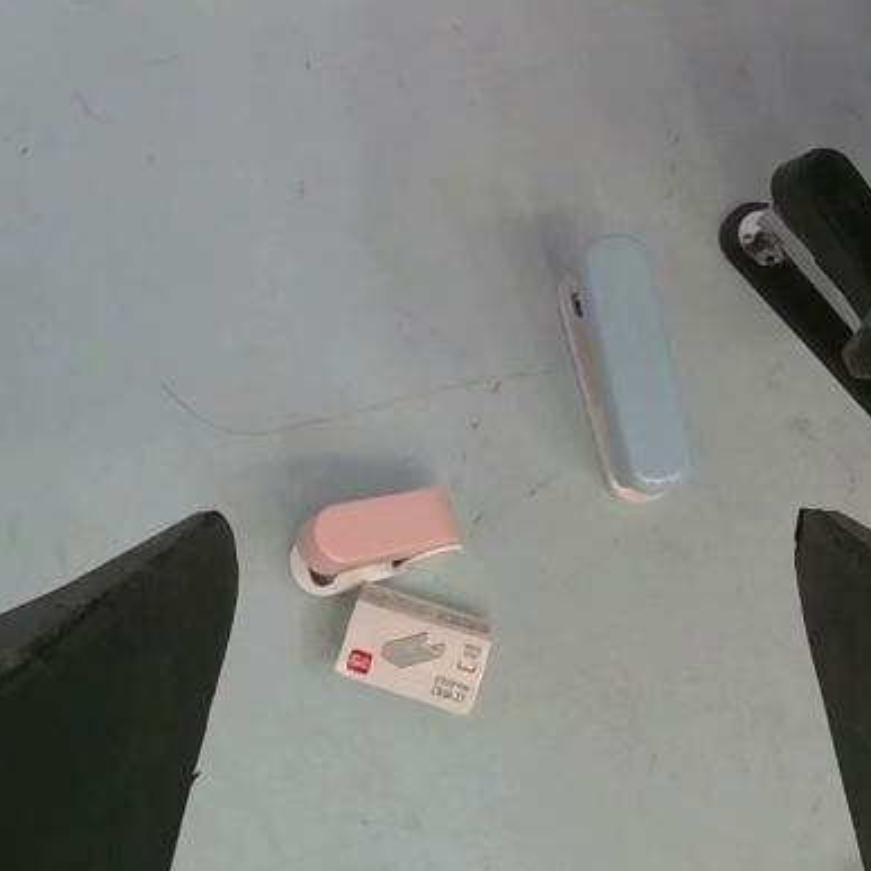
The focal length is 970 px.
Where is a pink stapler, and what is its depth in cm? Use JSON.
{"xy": [370, 536], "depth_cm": 34.7}
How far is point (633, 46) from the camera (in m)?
0.485
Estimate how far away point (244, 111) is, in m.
0.446
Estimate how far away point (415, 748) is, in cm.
37.3
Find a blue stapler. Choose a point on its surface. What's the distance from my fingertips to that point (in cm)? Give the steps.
Where the fingertips would meet: at (514, 531), depth ≈ 14.9 cm
Blue stapler: at (608, 298), depth ≈ 38.4 cm
Ahead = object depth − fingertip depth = 38.4 − 14.9 = 23.5 cm
Right of the fingertips ≈ 3.5 cm
Down from the fingertips ≈ -6.4 cm
Distance = √(ahead² + right² + down²) = √(23.5² + 3.5² + (-6.4)²) = 24.6 cm
